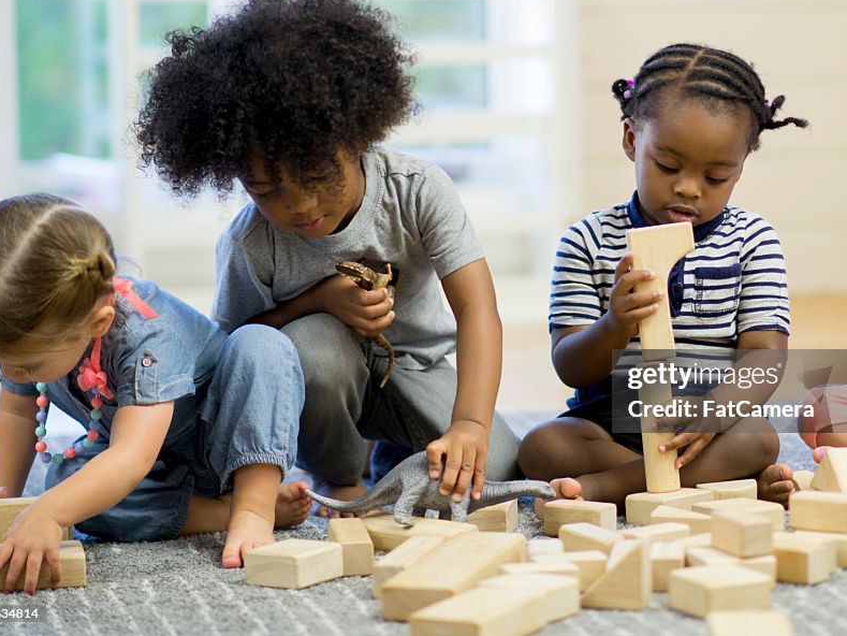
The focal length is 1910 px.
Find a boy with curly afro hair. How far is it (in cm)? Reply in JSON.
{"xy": [329, 214], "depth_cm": 204.8}
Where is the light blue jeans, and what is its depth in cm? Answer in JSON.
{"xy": [212, 442], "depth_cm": 203.9}
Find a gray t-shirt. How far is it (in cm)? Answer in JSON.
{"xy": [370, 237], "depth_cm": 212.6}
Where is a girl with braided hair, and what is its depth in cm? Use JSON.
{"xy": [704, 285], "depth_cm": 213.8}
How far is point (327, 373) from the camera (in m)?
2.12
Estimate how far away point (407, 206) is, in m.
2.13
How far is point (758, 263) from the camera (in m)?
2.15
